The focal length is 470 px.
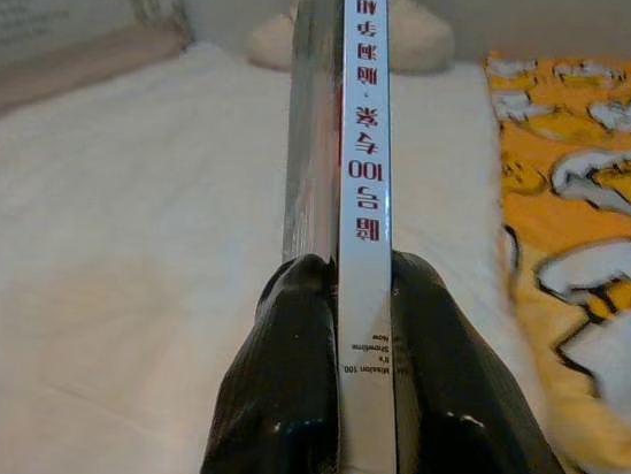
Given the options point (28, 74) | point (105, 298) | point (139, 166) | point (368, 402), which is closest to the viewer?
point (368, 402)

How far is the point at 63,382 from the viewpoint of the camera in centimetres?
30.5

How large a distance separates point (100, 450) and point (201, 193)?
313 millimetres

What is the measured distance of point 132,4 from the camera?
3.638ft

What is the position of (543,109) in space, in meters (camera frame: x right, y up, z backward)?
(0.371, 0.207, -0.743)

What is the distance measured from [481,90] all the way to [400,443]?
0.907m

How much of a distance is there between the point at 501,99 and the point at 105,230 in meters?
0.674

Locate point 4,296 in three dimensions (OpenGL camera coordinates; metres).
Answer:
(-0.251, -0.048, -0.380)

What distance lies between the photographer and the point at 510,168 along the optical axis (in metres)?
0.546

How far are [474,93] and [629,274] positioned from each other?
573 millimetres

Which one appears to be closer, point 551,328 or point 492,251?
point 551,328

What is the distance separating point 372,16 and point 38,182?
0.573 metres

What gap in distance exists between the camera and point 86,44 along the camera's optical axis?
98.5 cm

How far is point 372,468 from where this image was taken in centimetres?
6.9

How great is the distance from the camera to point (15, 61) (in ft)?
2.839

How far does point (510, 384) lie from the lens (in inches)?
2.51

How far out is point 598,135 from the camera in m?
0.640

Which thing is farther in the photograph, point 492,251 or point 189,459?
point 492,251

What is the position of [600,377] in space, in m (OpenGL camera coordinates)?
(0.153, -0.076, -0.246)

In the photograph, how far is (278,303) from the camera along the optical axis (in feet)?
0.243

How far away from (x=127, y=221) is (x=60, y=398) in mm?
222

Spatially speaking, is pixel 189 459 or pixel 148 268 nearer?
pixel 189 459

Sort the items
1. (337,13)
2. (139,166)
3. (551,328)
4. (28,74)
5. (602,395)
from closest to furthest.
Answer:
1. (337,13)
2. (602,395)
3. (551,328)
4. (139,166)
5. (28,74)
